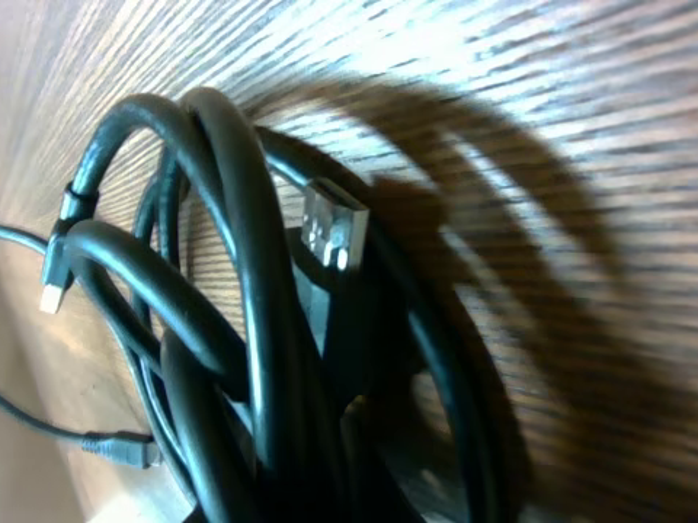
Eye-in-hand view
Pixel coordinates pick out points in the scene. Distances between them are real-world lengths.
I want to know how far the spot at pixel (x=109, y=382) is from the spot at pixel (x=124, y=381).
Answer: 36 mm.
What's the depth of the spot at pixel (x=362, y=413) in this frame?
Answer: 93 mm.
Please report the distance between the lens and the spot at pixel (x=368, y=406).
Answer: 92 mm.
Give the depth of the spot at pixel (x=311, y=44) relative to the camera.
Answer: 74 mm.
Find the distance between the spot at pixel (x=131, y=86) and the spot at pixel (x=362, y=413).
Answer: 106 mm.
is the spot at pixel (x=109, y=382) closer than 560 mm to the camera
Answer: Yes.
